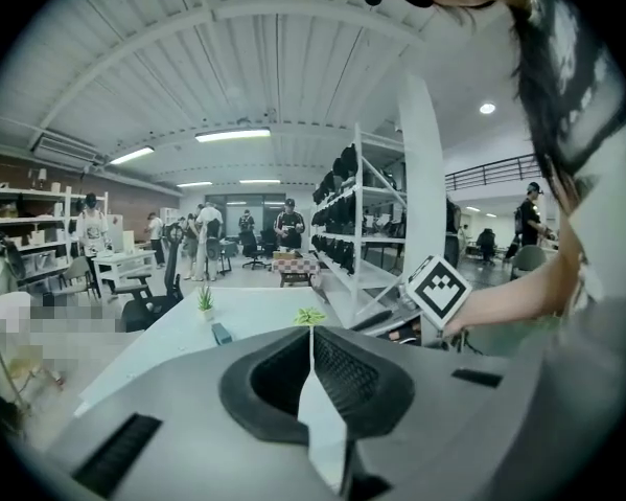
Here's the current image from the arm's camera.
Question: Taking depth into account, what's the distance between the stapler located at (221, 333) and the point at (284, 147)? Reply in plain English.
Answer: Roughly 367 centimetres.

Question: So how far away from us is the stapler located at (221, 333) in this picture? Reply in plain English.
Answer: It's about 36 centimetres away.

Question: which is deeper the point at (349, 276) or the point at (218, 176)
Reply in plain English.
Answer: The point at (218, 176) lies farther out.

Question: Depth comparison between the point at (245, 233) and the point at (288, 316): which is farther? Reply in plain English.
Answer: The point at (245, 233), by depth.

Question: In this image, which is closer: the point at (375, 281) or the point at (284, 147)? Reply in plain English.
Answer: The point at (375, 281).

